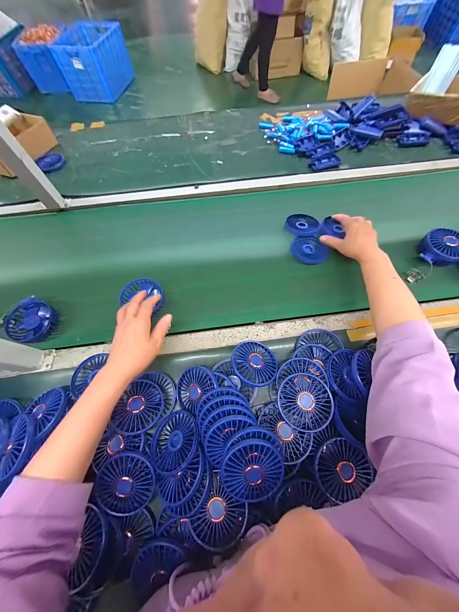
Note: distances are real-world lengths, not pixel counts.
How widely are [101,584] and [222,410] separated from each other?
273mm

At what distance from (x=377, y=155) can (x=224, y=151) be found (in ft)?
1.549

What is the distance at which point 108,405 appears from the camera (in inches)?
11.90

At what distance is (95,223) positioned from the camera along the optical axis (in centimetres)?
62.5

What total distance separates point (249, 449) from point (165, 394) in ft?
0.611

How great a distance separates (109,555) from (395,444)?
1.335 ft

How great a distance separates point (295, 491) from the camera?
0.334 metres

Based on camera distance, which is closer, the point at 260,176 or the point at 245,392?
the point at 245,392

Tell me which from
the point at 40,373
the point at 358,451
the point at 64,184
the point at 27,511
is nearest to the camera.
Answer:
the point at 27,511

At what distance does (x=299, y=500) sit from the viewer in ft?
1.076

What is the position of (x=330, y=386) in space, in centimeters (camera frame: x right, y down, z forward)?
(17.0, 13.6, 37.1)

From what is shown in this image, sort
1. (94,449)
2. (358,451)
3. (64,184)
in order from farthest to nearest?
(64,184) → (358,451) → (94,449)

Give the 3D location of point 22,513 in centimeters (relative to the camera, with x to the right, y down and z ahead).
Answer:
(-21.5, 21.5, 22.8)

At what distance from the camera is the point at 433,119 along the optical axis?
2.160 feet

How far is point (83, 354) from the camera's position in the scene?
1.445ft

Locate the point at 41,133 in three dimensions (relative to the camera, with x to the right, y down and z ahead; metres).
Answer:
(-0.582, -0.533, 0.680)

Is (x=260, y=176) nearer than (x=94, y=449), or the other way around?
(x=94, y=449)

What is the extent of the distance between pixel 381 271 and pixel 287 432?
0.324 metres

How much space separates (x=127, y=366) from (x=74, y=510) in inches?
6.62

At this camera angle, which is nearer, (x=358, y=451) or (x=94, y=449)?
(x=94, y=449)

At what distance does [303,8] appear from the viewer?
1731 millimetres

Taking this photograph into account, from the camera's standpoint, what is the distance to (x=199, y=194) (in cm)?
64.3

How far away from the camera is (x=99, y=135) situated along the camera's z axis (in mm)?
745
